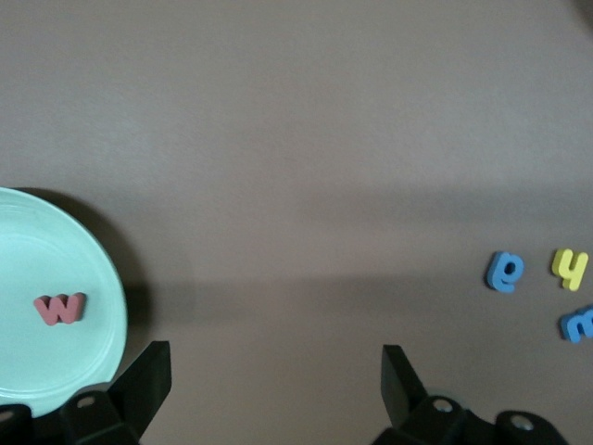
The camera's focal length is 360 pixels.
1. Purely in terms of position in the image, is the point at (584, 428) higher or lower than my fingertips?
Lower.
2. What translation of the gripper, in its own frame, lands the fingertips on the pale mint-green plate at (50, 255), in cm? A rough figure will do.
Left 19 cm; up 3 cm; forward 13 cm.
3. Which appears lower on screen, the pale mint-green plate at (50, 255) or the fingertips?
The fingertips.
